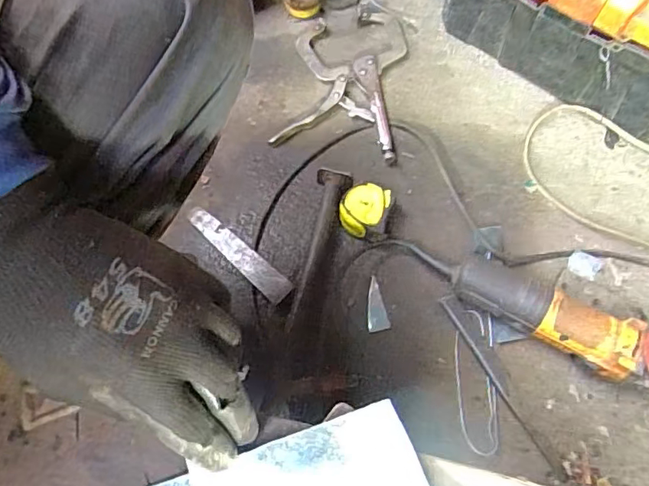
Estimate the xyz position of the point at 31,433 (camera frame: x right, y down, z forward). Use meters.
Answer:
(-0.178, 0.116, 0.323)

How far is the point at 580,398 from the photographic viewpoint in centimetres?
60.9

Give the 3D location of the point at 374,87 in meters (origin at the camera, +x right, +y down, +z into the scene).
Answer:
(0.073, -0.226, 0.772)

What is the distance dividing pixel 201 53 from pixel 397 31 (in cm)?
60.0

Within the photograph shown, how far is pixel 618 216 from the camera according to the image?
710 mm

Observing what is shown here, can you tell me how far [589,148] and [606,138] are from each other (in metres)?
0.029

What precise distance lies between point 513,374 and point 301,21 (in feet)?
1.990

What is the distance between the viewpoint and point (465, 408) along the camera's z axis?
0.612m

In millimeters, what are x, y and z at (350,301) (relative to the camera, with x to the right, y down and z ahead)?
(32, 73, 657)

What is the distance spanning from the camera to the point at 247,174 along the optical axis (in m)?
0.734

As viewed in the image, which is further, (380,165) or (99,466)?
(380,165)

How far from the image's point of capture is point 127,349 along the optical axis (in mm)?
233

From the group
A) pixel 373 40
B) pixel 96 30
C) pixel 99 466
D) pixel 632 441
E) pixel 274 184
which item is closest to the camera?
pixel 96 30

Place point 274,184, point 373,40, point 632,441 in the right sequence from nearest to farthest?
1. point 632,441
2. point 274,184
3. point 373,40

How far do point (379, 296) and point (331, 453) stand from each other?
0.357m

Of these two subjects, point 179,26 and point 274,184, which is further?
point 274,184

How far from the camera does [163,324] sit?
24.5 cm

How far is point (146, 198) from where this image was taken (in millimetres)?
359

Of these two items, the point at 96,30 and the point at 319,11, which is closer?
the point at 96,30

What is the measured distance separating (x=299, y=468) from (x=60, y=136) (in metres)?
0.232

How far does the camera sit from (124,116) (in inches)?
12.03

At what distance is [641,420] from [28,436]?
0.610 metres

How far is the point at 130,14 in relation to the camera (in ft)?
0.928
